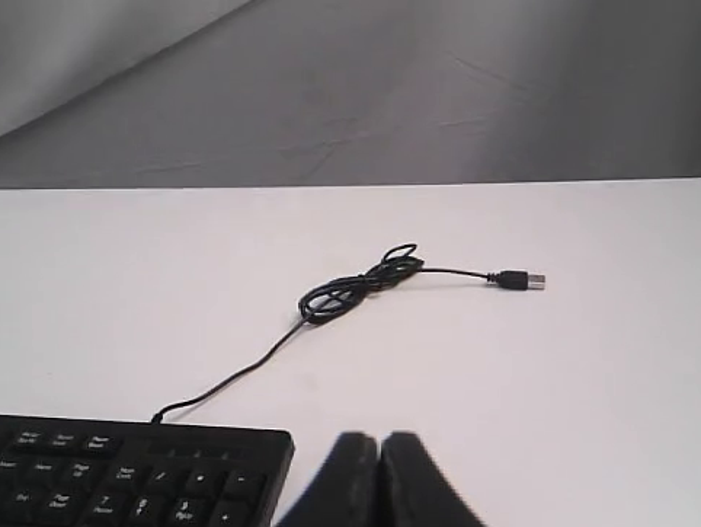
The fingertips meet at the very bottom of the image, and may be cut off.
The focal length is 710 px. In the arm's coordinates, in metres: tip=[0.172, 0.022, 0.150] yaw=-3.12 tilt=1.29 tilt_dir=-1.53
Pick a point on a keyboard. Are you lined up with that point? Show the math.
Keyboard: pixel (66, 510)
Spot straight below the gripper: below the image
Gap right in the image ≈ -0.148 m
Gap up in the image ≈ 0.139 m
Image right, in the arm's axes = (cos(yaw), sin(yaw)) = (cos(-3.12), sin(-3.12)) = (-1.000, -0.022)
Image up, in the arm's axes = (-sin(yaw), cos(yaw)) = (0.022, -1.000)
Move = gap right × image right + gap up × image up = -0.148 × (-1.000, -0.022) + 0.139 × (0.022, -1.000) = (0.151, -0.136) m
Goal = tip + move = (0.172, 0.022) + (0.151, -0.136) = (0.323, -0.114) m
Distance to move = √(0.151² + (-0.136)²) = 0.203 m
Lined up (within 0.02 m)? 0.203 ≥ 0.02, so no
